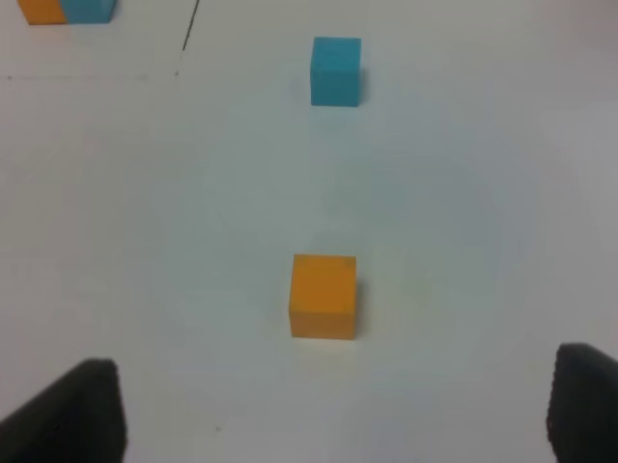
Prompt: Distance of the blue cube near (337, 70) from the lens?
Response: I'd estimate 48.1 cm.

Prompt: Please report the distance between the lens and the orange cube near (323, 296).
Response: I'd say 35.7 cm.

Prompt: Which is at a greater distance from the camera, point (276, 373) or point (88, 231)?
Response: Point (88, 231) is deeper.

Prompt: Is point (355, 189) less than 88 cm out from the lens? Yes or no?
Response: yes

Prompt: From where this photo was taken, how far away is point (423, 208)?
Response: 44.3 cm or so.

